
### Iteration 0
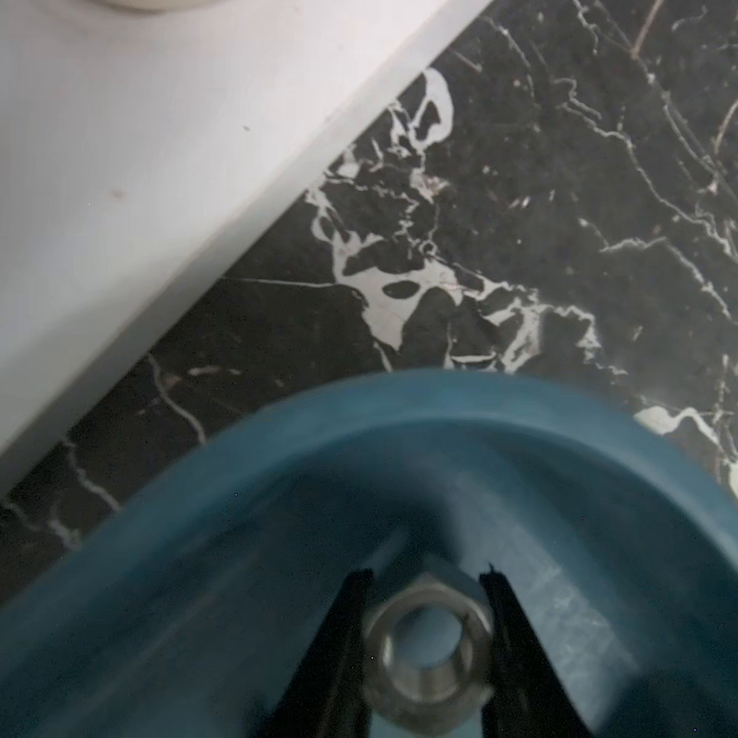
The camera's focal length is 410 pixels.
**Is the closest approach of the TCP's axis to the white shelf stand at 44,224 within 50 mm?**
No


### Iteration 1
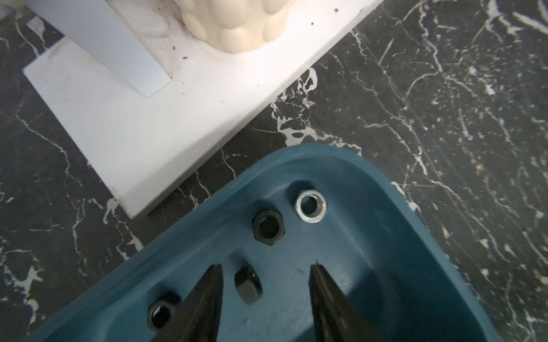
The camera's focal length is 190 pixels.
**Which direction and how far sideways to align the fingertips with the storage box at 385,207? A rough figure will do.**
Right 63 mm


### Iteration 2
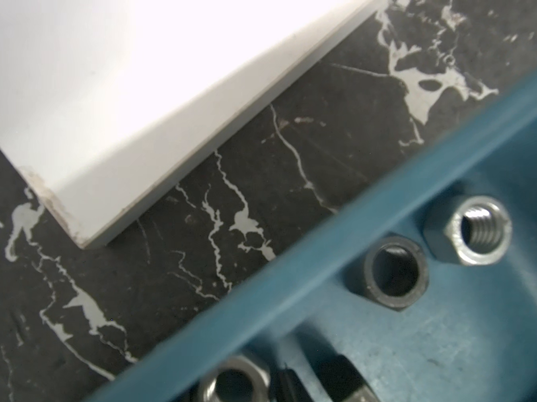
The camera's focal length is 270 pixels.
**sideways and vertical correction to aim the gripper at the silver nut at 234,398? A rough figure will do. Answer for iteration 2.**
Left 1 mm / down 8 mm

